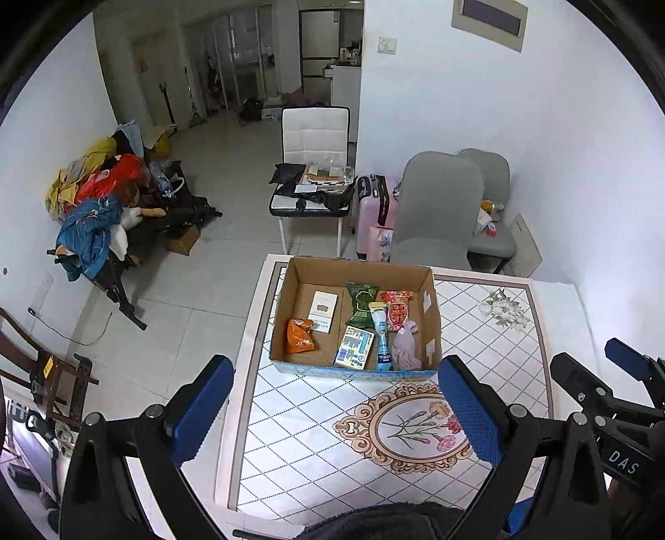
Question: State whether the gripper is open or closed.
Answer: The grippers in view are open, with their blue-padded jaws spread apart.

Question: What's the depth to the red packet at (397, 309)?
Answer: 60.7 centimeters

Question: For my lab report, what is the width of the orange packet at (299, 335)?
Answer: 5.7 centimeters

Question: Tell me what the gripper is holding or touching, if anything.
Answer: The grippers aren't holding anything.

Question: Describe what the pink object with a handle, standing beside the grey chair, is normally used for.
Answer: It is a suitcase, normally used for carrying clothes and belongings when travelling.

